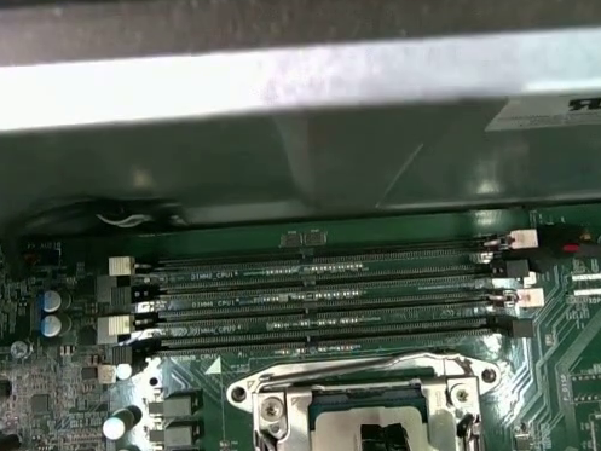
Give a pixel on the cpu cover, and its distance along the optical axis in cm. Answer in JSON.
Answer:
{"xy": [270, 414], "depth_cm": 17.3}

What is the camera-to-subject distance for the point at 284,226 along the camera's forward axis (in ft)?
0.610

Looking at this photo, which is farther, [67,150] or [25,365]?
[25,365]

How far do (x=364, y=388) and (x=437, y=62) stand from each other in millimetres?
154

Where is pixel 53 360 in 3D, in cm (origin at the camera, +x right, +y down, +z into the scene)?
(-9.4, 5.2, 18.6)

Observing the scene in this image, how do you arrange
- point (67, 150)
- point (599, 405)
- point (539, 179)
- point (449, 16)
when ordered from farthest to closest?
point (599, 405)
point (539, 179)
point (67, 150)
point (449, 16)

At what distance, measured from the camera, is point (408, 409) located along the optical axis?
0.170m

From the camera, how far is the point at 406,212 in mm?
183

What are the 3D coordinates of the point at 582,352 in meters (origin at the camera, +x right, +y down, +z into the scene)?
(0.108, 0.049, 0.176)

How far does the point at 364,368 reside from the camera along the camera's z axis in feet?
0.580

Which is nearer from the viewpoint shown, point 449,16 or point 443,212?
point 449,16

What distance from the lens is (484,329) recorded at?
17.6 centimetres

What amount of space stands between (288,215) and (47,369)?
0.109 meters

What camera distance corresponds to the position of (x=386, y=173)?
0.123 meters

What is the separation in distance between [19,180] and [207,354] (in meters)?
0.095

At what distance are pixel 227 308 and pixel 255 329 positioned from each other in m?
0.013

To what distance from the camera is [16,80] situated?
0.130 feet

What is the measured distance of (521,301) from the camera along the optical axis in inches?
6.38
